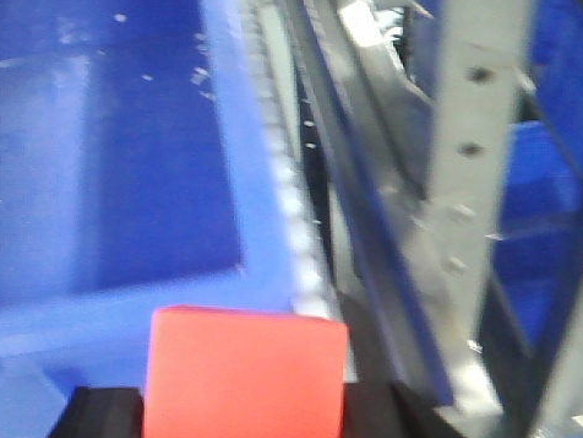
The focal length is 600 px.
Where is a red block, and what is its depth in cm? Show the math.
Location: (241, 426)
Endpoints: (146, 404), (341, 420)
Span in pixels = √((341 − 146)² + (420 − 404)²) = 196 px
Real span ≈ 3.4 cm
Depth = focal length × real span ÷ span in pixels = 600 × 3.4 ÷ 196 = 10.4 cm
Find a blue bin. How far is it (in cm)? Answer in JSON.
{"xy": [61, 171], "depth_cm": 53.5}
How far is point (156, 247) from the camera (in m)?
0.47
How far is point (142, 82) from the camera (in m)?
0.60
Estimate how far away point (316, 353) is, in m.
0.10
